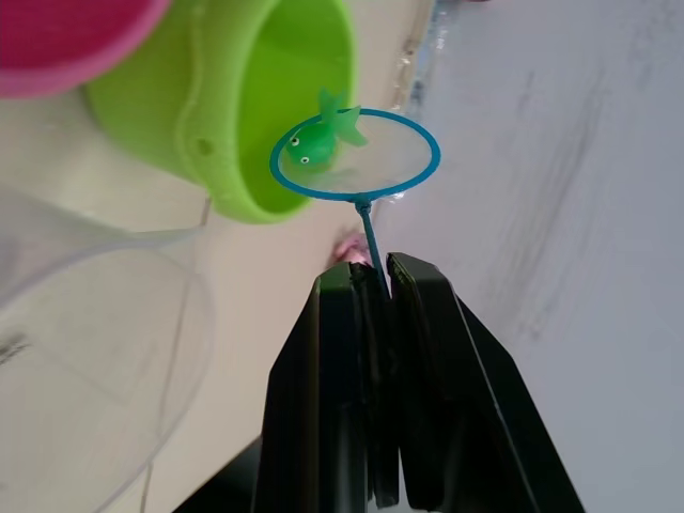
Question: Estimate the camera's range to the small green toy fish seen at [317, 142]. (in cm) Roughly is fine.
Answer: 20 cm

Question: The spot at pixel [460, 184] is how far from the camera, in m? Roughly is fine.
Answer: 0.63 m

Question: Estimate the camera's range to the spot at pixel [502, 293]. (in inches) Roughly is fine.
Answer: 25 in

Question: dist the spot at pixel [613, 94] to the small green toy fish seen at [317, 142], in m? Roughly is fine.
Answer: 0.54 m

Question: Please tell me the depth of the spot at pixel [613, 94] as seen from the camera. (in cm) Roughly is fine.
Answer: 56 cm

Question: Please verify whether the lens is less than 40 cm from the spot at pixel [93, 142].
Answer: Yep

